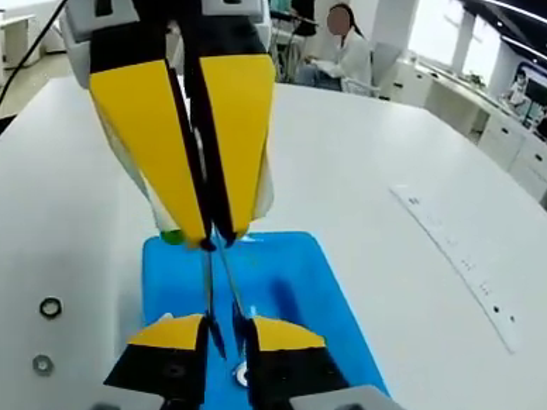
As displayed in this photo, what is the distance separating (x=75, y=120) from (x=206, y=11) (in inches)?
16.22

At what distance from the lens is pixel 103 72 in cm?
6.8

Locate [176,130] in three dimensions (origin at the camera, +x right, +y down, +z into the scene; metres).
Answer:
(-0.025, -0.020, 0.073)

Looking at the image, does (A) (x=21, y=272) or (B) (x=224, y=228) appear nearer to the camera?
(B) (x=224, y=228)

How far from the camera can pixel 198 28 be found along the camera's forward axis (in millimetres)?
81

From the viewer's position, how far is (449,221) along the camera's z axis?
0.39 metres

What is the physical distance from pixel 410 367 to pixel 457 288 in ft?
0.43

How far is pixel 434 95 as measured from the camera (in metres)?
2.52

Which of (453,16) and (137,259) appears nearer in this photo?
(137,259)

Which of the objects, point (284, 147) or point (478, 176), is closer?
point (284, 147)

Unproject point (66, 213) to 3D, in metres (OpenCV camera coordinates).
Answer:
(-0.196, 0.011, 0.236)

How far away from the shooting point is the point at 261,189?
0.08m

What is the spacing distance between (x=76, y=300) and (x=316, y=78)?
213.4 centimetres

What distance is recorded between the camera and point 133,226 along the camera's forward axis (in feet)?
0.82

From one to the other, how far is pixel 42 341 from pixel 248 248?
0.16 m

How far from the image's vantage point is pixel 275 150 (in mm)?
429

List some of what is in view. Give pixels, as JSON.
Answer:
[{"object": "thin tweezers", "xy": [210, 293]}]

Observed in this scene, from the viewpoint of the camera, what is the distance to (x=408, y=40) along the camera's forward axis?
3.63 metres
